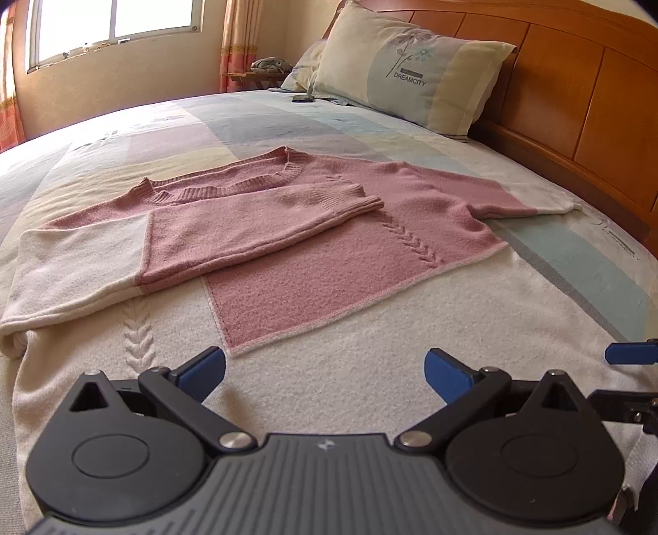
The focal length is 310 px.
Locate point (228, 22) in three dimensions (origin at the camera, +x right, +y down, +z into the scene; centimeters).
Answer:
(-69.3, -182.6, 153.9)

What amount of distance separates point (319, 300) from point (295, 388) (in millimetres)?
67

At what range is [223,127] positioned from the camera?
552 mm

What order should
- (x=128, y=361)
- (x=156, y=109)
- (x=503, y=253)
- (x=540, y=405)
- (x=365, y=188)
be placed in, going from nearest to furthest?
(x=540, y=405), (x=128, y=361), (x=503, y=253), (x=365, y=188), (x=156, y=109)

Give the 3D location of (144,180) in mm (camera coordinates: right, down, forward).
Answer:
(-218, -118, 308)

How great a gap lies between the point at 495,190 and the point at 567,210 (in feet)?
0.559

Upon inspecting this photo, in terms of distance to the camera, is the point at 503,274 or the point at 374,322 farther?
the point at 503,274

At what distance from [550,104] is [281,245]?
841 millimetres

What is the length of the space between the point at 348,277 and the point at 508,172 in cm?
56.2

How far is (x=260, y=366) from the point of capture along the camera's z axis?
0.159 meters

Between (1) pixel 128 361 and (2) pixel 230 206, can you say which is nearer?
(1) pixel 128 361

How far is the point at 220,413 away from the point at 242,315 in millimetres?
67

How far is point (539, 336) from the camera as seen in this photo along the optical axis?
0.633ft

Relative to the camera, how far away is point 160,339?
6.41 inches

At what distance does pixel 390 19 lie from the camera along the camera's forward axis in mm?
729

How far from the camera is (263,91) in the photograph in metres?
1.288

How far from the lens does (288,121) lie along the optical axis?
0.608 metres

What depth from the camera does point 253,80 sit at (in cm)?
149.2

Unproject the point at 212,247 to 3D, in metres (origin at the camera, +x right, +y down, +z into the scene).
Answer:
(-0.089, -0.024, 0.228)

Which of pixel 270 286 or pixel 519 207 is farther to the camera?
pixel 519 207

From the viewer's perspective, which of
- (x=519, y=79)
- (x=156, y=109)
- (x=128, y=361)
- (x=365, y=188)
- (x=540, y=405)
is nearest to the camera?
(x=540, y=405)

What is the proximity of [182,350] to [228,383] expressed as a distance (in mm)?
36

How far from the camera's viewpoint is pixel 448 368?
117 millimetres
